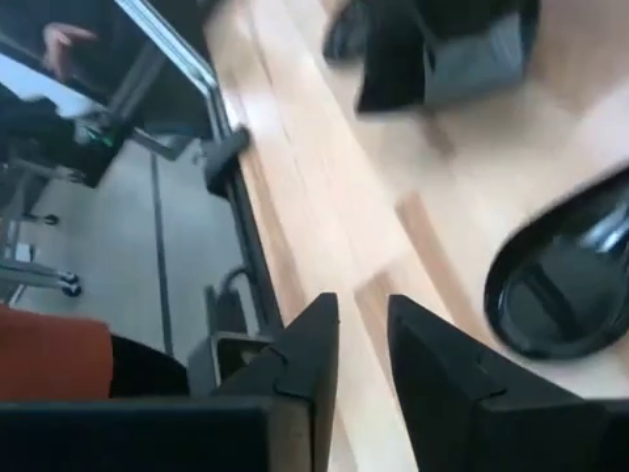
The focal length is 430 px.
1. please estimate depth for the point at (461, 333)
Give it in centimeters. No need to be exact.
Approx. 8 centimetres
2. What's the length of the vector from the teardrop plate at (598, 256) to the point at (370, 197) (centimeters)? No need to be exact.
Approx. 12 centimetres
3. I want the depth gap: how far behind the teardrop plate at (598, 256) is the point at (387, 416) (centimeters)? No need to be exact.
Approx. 6 centimetres
